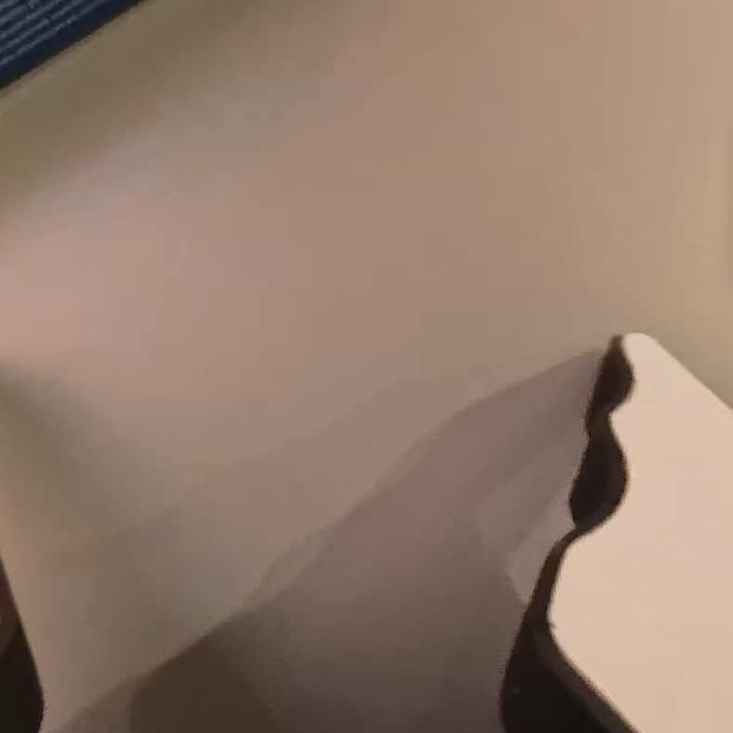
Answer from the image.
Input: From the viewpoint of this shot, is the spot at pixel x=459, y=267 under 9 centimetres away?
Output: No
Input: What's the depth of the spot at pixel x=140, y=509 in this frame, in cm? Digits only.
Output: 13.2
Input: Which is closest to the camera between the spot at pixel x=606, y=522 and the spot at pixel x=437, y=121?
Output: spot at pixel x=606, y=522
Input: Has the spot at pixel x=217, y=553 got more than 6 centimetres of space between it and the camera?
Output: Yes
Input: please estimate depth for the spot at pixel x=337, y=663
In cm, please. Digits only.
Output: 13.2
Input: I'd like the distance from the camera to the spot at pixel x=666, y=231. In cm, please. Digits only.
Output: 14.9
